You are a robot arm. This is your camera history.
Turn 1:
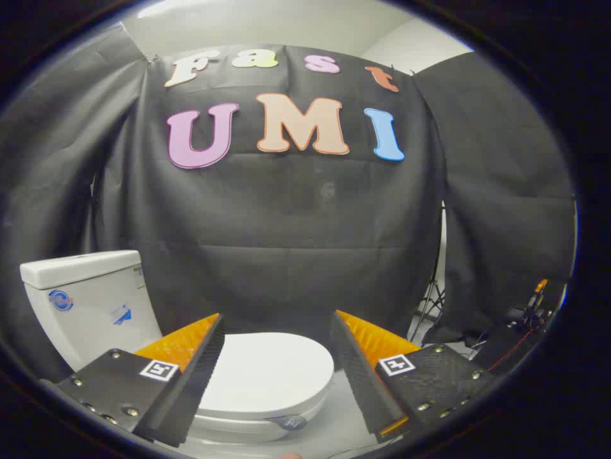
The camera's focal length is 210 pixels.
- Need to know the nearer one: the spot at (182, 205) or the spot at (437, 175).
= spot at (182, 205)
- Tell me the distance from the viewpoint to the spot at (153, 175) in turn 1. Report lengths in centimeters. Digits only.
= 66.0
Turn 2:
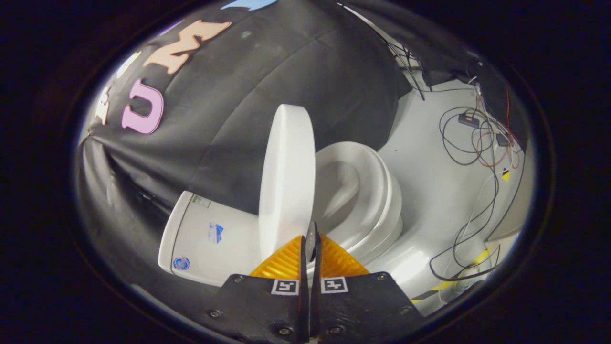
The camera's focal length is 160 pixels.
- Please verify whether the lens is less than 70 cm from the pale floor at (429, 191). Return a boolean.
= True
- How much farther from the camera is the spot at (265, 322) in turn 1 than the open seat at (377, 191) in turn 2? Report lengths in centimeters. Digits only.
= 44.9
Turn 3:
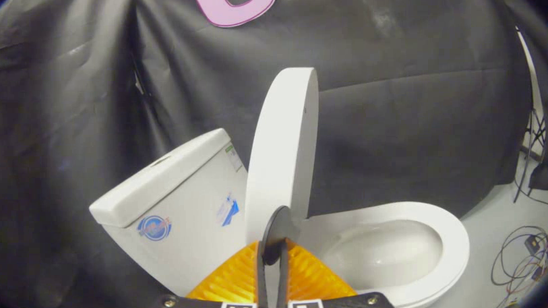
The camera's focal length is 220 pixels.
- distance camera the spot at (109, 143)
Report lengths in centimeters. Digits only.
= 50.2
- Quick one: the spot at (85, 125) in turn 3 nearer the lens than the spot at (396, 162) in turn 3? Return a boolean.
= True
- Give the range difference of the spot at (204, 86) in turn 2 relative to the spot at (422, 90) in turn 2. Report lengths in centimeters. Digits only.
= -19.6
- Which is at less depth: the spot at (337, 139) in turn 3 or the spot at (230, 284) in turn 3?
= spot at (230, 284) in turn 3
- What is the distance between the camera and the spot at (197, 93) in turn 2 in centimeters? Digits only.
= 43.2
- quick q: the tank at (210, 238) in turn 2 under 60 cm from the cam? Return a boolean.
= True
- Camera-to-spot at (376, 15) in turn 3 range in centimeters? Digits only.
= 49.2
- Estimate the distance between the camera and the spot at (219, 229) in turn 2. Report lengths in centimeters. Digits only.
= 41.1
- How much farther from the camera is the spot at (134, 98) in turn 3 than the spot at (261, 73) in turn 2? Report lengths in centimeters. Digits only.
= 15.7
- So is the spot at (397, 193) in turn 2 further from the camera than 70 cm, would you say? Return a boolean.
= False
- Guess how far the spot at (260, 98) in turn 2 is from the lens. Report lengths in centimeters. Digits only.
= 52.2
